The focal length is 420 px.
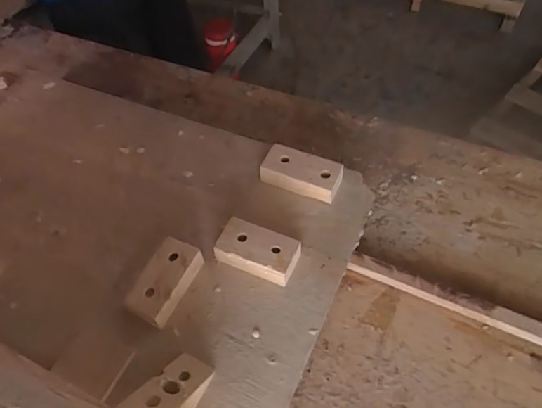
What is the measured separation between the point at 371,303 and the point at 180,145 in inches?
11.27

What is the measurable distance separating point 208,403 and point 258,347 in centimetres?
6.0

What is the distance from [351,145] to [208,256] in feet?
0.802

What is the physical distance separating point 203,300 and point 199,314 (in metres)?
0.013

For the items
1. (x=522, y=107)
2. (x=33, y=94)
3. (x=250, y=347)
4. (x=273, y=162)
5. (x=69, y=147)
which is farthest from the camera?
(x=522, y=107)

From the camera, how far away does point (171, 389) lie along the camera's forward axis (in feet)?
1.065

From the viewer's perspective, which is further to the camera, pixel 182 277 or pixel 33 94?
pixel 33 94

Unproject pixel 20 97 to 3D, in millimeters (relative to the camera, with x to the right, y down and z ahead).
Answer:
(-349, -148, 591)

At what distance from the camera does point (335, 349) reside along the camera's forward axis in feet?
1.311

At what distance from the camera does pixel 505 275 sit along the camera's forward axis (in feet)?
1.436

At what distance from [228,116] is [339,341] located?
344 mm

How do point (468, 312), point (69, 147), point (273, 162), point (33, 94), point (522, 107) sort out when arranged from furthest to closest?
point (522, 107)
point (33, 94)
point (69, 147)
point (273, 162)
point (468, 312)

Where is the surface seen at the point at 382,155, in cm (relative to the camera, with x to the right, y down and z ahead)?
(14.1, -6.1, 53.3)

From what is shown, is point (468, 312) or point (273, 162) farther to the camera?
point (273, 162)

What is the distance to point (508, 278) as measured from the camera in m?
0.436

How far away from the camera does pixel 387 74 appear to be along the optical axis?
1.950 meters

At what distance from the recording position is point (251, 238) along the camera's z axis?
0.407 m

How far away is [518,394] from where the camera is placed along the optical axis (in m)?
0.372

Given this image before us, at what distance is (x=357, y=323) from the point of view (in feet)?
1.360

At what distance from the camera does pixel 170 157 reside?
1.664ft

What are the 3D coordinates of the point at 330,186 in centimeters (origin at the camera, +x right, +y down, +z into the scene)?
(6.2, -1.9, 43.9)

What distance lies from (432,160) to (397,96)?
1.545m

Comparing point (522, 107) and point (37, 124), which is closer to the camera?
point (37, 124)
